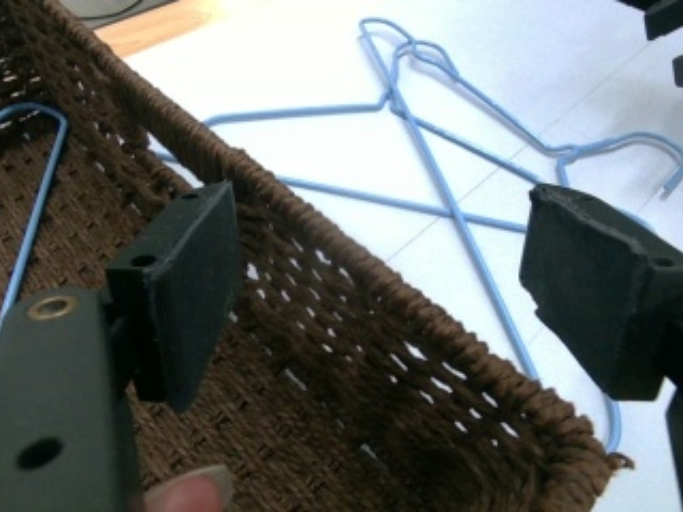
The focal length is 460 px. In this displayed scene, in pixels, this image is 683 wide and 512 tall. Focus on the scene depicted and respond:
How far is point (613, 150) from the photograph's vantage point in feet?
1.157

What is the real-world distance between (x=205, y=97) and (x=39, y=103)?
11.4cm

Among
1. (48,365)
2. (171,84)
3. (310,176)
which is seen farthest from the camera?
(171,84)

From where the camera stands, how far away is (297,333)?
191 mm

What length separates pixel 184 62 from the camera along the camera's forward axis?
395 millimetres

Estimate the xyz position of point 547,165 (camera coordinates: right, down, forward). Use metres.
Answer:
(0.152, -0.067, 0.338)

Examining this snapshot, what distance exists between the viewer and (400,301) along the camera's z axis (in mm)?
131

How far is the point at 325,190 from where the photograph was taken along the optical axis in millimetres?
311

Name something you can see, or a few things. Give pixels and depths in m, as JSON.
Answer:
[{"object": "woven basket", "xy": [346, 246], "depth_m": 0.142}]

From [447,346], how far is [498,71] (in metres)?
0.363

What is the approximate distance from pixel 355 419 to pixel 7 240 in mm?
230

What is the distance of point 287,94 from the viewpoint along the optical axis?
37.4cm

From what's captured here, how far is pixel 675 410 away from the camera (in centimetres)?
7.4

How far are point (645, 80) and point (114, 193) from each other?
45.7 centimetres

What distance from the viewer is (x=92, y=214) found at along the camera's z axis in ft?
0.942

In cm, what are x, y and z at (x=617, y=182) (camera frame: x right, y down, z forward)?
(20.0, -5.3, 33.0)

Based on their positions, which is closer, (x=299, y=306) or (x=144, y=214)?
(x=299, y=306)

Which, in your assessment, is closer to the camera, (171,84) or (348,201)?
(348,201)
